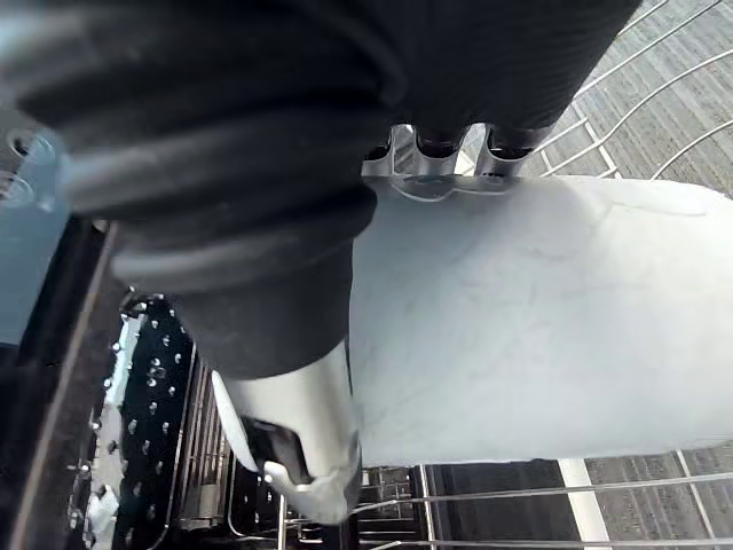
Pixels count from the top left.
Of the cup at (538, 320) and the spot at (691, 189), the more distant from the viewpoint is the spot at (691, 189).
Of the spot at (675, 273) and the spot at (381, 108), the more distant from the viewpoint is the spot at (675, 273).
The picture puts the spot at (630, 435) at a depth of 8.9 centimetres.
